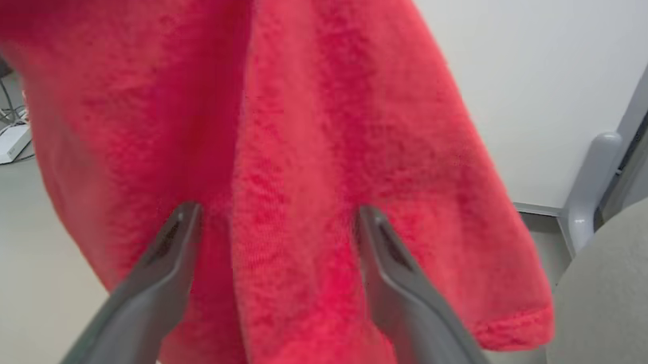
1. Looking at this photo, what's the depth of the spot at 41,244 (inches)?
31.0 in.
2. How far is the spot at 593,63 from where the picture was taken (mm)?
602 mm.
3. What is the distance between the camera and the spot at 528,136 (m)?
0.691 m.
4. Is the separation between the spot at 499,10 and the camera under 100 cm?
Yep.
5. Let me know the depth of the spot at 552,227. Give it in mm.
830 mm.
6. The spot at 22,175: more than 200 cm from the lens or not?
Nope.
